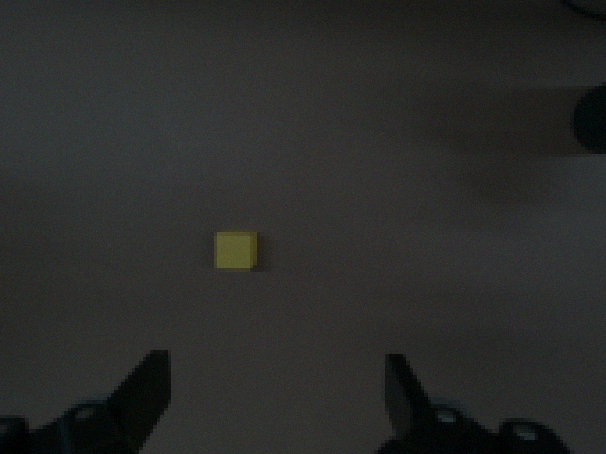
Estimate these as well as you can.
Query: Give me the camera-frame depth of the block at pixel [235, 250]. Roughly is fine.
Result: 502 mm
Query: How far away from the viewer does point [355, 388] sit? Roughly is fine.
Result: 574 mm
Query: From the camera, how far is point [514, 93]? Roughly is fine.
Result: 523 mm
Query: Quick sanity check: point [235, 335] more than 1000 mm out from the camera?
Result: No
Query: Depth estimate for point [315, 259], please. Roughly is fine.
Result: 557 mm
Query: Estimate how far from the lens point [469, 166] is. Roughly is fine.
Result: 535 mm
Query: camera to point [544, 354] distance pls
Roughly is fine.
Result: 558 mm
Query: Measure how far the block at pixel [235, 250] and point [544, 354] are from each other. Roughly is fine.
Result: 494 mm
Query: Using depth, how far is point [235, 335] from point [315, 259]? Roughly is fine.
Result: 174 mm
